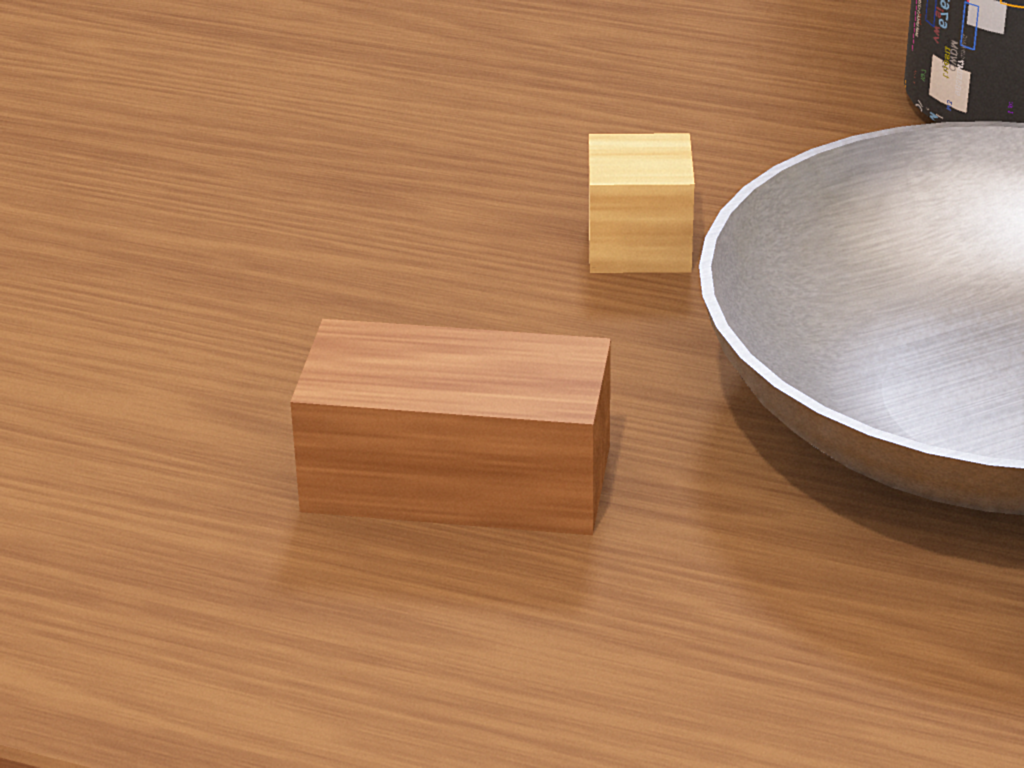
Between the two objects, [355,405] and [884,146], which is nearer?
[355,405]

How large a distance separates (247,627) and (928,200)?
0.25 m

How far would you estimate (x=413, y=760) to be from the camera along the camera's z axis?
54.7 cm

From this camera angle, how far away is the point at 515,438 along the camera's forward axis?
599mm

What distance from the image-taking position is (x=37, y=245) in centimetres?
73.4

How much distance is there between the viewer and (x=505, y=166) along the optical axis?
0.77 meters

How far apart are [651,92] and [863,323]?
0.16 metres

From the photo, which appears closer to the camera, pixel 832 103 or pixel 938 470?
pixel 938 470

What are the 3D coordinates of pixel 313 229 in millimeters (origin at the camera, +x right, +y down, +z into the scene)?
(-61, -48, 739)

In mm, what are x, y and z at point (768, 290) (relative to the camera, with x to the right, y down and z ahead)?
(72, -26, 669)

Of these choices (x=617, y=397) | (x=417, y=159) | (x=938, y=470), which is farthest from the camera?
(x=417, y=159)

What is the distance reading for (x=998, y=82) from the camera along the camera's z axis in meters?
0.75

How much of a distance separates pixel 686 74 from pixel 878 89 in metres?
0.07

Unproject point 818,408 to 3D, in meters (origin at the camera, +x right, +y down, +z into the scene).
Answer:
(0.075, 0.006, 0.584)

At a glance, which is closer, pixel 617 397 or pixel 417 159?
pixel 617 397

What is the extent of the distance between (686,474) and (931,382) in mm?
78

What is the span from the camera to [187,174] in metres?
0.77

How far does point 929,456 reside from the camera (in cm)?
56.9

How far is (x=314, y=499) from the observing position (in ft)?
2.03

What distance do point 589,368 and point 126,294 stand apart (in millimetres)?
168

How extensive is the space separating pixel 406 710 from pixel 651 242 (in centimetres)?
20.2

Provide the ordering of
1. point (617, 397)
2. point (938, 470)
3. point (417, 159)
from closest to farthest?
point (938, 470) → point (617, 397) → point (417, 159)

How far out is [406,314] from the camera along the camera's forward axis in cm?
69.9
